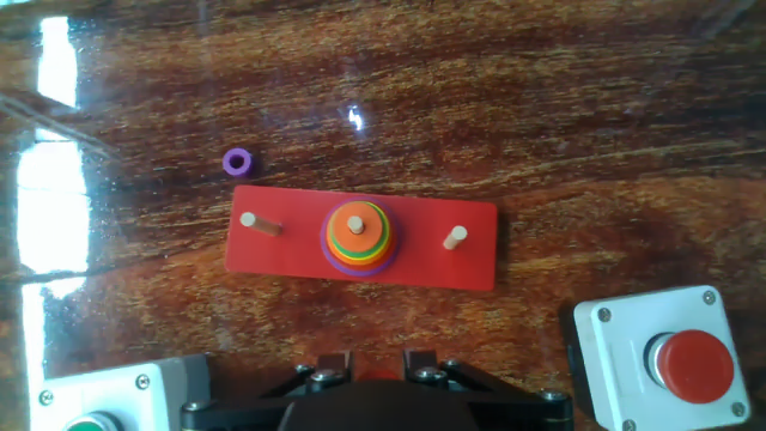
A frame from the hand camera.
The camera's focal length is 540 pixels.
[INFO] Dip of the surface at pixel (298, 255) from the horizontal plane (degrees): 5
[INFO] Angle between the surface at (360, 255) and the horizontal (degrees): 68
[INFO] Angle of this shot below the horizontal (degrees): 80
